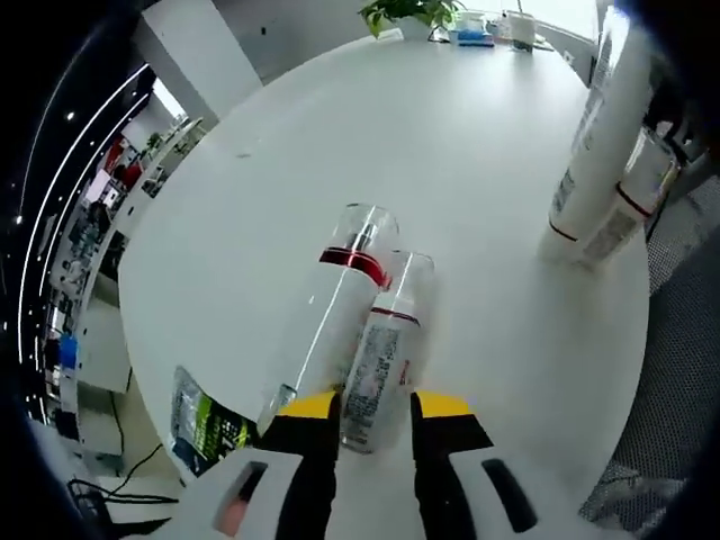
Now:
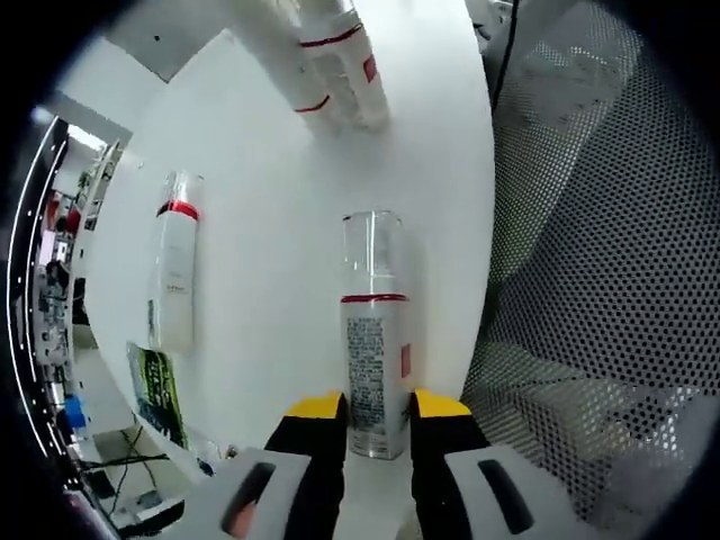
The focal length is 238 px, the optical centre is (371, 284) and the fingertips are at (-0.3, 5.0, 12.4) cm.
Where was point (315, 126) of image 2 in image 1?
[547, 247]
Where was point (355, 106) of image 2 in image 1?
[598, 257]
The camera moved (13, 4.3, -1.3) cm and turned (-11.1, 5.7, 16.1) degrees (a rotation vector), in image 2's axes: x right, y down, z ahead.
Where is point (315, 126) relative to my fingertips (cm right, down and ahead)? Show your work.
Match in image 1: (547, 247)
Lens distortion: too large to triangulate
Estimated depth ≈ 13.9 cm
Right of the camera ≈ -4.0 cm
Down from the camera ≈ -11.2 cm
Offset = (right, down, depth) - fingertips = (-4.0, -11.2, 13.9) - (-0.3, 5.0, 12.4) = (-3.7, -16.2, 1.5) cm
Would the fingertips close on that exact spot? no
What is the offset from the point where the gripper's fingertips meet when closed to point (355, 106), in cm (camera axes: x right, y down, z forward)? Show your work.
Match in image 1: (598, 257)
Lens distortion: too large to triangulate
Estimated depth ≈ 11.9 cm
Right of the camera ≈ -1.0 cm
Down from the camera ≈ -11.2 cm
Offset = (right, down, depth) - fingertips = (-1.0, -11.2, 11.9) - (-0.3, 5.0, 12.4) = (-0.7, -16.2, -0.5) cm
Would the fingertips close on that exact spot? no
